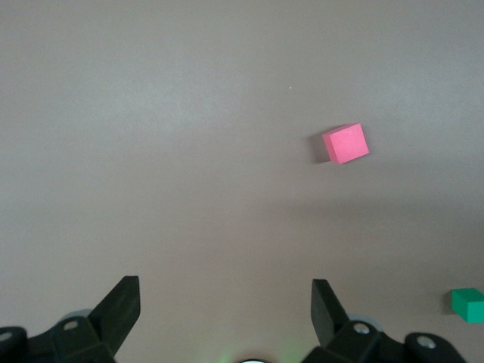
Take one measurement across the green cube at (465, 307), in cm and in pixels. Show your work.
Real size ≈ 6.8 cm
Opposite edges: (465, 288), (465, 321)
Apparent size = 321 - 288 = 33 px
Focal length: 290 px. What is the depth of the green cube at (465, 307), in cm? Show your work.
Depth = focal length * real size / apparent size = 290 * 6.8 / 33 = 59.8 cm
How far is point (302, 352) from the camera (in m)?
0.699
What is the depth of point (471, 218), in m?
0.623
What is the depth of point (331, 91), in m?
0.587
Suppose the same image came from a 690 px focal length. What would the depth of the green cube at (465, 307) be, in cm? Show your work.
Depth = focal length * real size / apparent size = 690 * 6.8 / 33 = 142.2 cm
